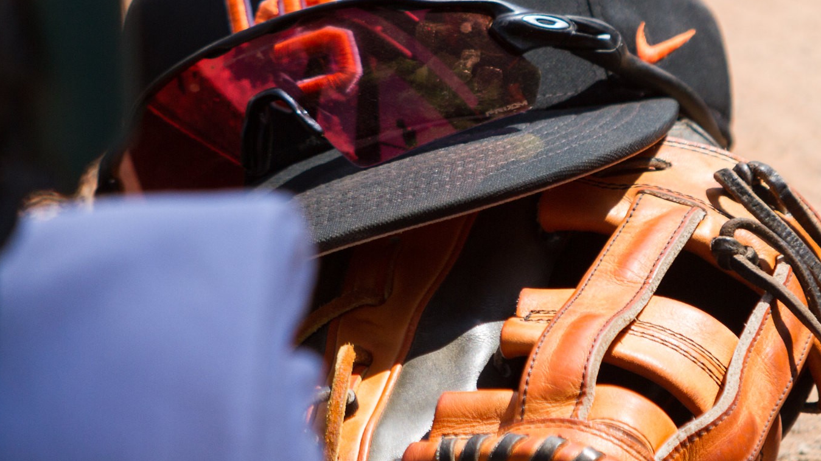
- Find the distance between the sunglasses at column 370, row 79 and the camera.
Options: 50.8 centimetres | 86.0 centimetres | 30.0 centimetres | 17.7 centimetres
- 50.8 centimetres
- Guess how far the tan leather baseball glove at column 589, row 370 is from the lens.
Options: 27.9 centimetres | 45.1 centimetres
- 45.1 centimetres
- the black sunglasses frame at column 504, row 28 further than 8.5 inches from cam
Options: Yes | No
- Yes
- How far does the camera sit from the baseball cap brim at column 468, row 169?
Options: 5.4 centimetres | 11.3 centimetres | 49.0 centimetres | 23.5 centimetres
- 49.0 centimetres
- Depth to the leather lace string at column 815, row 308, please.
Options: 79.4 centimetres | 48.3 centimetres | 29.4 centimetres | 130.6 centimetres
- 48.3 centimetres
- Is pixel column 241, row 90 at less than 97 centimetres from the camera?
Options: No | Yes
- Yes
